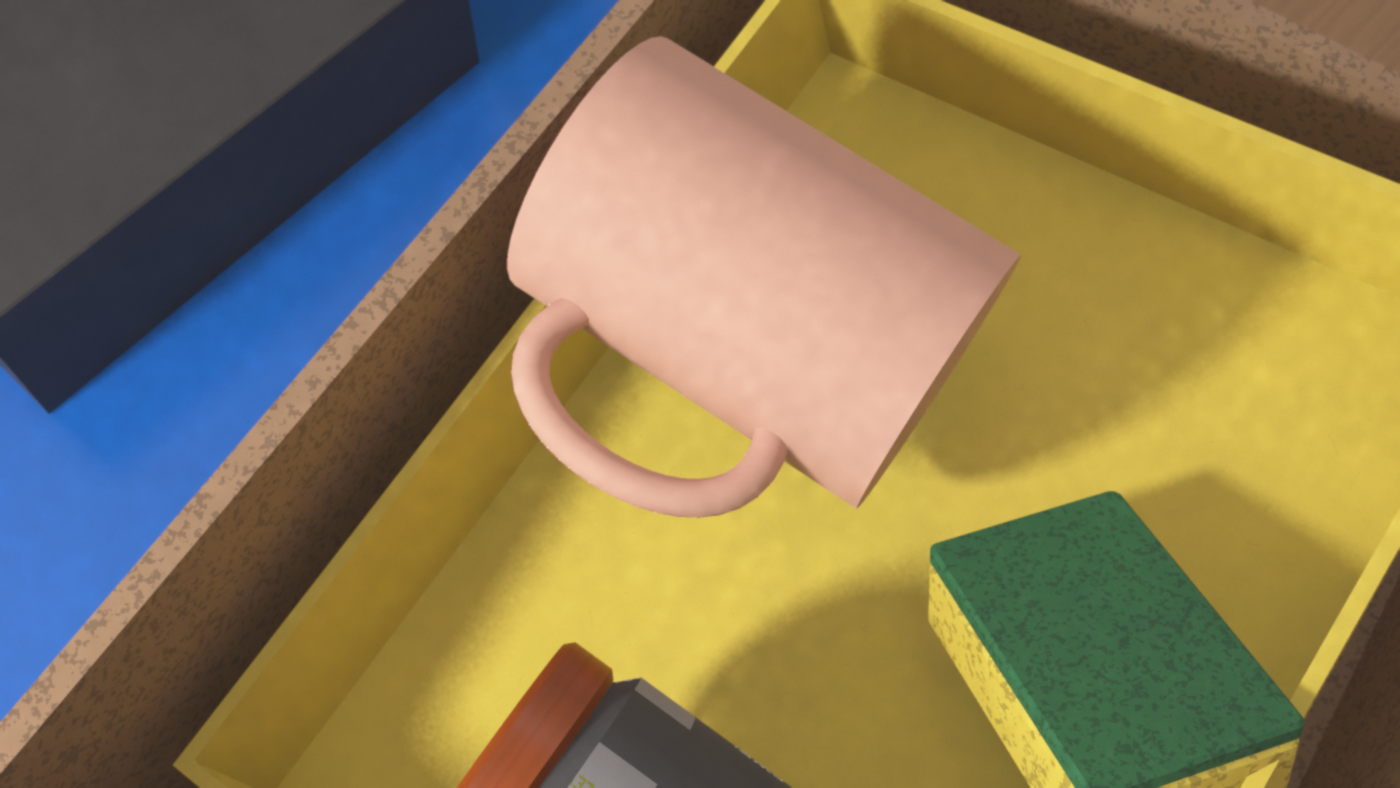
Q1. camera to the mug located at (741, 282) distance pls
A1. 38.7 cm

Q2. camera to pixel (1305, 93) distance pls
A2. 47.4 cm

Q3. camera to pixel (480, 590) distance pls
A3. 47.3 cm

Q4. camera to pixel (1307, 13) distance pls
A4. 153.8 cm

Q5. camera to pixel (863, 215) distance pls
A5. 39.1 cm

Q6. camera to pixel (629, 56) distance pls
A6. 40.5 cm

